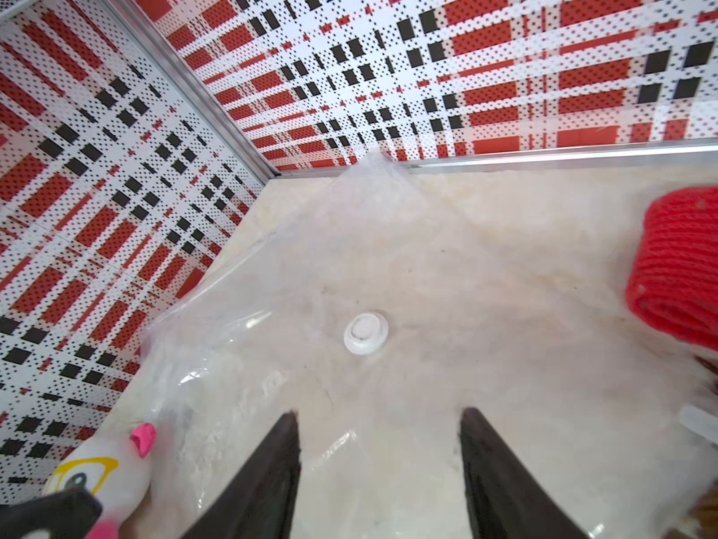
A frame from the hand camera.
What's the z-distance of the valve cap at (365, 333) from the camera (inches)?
Its depth is about 14.5 in.
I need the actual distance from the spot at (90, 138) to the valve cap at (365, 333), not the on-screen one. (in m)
Best guess: 0.536 m.
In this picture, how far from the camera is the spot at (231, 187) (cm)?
That's 70.2 cm.
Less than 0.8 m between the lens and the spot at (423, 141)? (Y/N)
Y
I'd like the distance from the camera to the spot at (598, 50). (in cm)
30.6 cm from the camera.
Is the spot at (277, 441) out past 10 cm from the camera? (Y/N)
N
